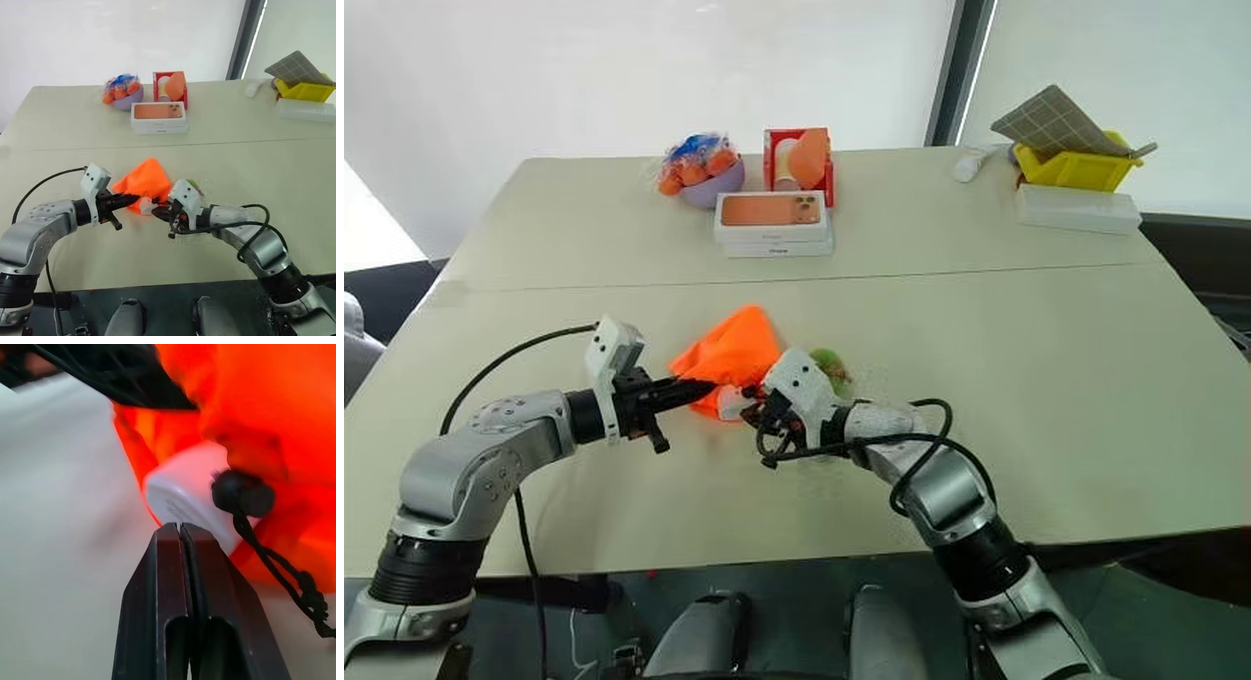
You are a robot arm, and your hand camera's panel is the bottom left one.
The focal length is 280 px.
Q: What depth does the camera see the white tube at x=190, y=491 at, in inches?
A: 3.8 in.
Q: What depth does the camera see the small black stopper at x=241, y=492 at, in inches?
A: 3.2 in.
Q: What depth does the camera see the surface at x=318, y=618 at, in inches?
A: 4.1 in.
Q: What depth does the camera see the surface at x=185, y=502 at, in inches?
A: 3.8 in.
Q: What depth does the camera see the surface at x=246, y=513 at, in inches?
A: 3.4 in.
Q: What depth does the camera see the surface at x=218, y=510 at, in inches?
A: 3.7 in.
